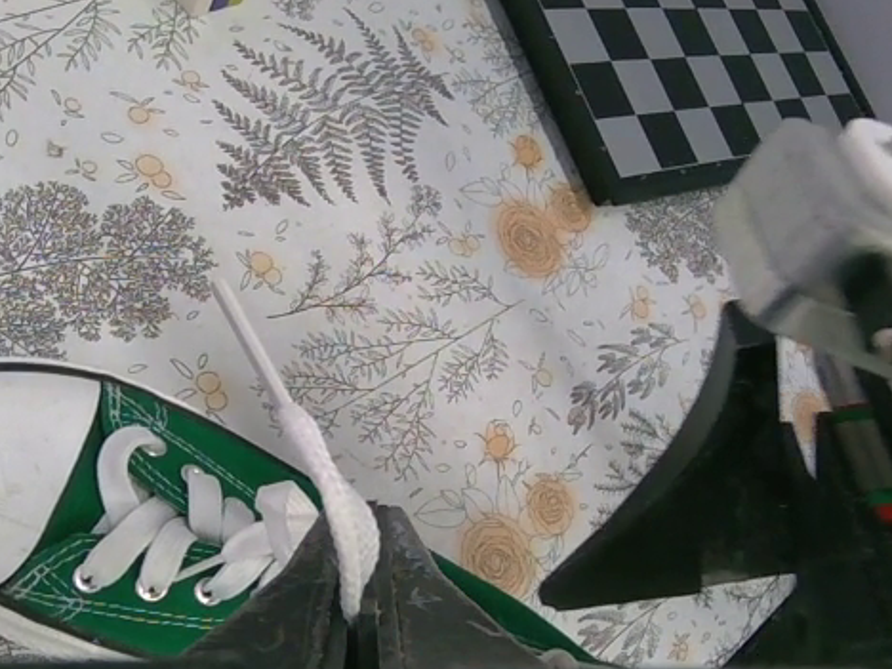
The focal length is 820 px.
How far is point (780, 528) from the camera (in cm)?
23.8
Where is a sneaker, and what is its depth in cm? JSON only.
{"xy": [77, 507], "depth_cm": 24.4}
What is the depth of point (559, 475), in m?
0.391
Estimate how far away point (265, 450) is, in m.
0.297
